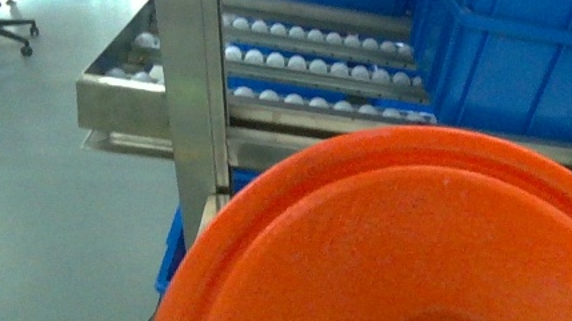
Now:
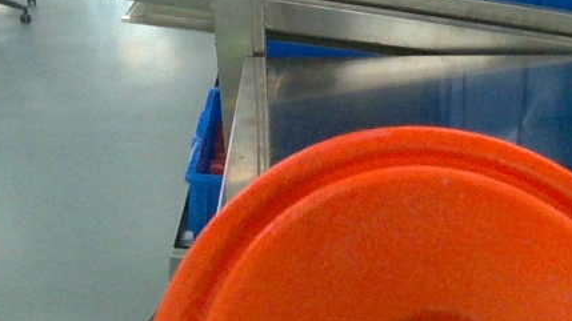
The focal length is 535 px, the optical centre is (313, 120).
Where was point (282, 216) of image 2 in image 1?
moved
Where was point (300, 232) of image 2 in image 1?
moved
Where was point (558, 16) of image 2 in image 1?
[543, 151]
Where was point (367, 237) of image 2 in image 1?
moved
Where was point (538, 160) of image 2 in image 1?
on the gripper
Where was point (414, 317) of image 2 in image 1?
moved
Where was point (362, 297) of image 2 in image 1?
moved
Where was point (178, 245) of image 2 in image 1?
out of view
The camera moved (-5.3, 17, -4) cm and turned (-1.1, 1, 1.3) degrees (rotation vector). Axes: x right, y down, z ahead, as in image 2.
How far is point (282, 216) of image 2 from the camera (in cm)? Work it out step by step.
In image 1: it moved, so can't triangulate
Depth ≈ 8.2 cm
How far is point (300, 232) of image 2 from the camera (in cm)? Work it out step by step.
In image 1: it moved, so can't triangulate
Depth ≈ 8.2 cm
